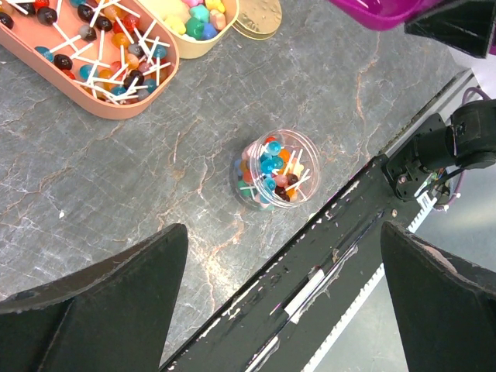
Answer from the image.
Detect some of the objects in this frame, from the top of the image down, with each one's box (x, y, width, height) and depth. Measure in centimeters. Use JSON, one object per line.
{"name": "yellow bowl", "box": [141, 0, 98, 59], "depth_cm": 34.0}
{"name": "colorful candy", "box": [37, 6, 20, 20], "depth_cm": 28.5}
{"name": "colorful candy", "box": [210, 9, 16, 22], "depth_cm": 37.2}
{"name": "colorful candy", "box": [164, 16, 22, 20], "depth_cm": 34.6}
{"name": "colorful candy", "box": [185, 17, 20, 23], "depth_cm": 35.5}
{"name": "colorful candy", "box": [202, 23, 16, 17], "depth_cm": 36.5}
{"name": "colorful candy", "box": [53, 54, 20, 17], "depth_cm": 28.8}
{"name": "clear jar", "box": [231, 129, 89, 81], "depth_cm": 36.5}

